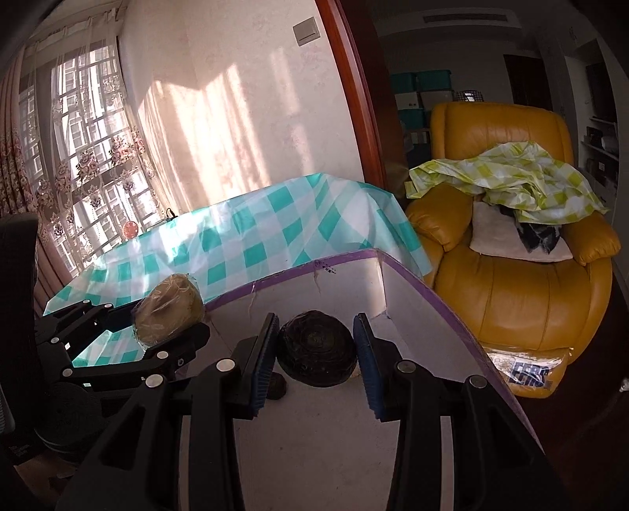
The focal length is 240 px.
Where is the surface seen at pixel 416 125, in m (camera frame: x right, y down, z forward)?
(1.592, -2.156, 3.177)

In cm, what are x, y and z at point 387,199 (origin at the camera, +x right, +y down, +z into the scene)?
(11.2, -9.5, 35.8)

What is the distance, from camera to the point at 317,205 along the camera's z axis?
1.642ft

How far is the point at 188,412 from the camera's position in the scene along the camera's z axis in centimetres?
6.1

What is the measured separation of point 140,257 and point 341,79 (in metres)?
0.794

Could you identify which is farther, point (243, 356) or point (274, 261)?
point (274, 261)

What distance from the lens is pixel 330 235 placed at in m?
0.408

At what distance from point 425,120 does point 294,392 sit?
414.5 cm

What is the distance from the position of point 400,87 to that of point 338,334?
4232 mm

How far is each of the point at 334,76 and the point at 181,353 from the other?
76.2cm

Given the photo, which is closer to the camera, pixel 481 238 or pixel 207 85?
pixel 481 238

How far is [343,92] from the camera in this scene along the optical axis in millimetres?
586

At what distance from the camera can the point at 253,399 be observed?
0.221ft

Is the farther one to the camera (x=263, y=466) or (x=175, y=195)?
(x=175, y=195)

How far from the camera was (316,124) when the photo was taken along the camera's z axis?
2.323 feet

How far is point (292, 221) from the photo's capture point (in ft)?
1.872

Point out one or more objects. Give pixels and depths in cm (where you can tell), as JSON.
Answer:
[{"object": "small dark fruit", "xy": [277, 387], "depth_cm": 26.6}, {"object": "box", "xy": [417, 283], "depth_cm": 22.4}, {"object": "yellow armchair", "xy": [531, 299]}, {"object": "green checked cloth", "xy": [511, 173], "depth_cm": 64.4}, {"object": "dark round fruit", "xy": [317, 354], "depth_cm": 10.5}]

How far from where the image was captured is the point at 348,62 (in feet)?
1.661
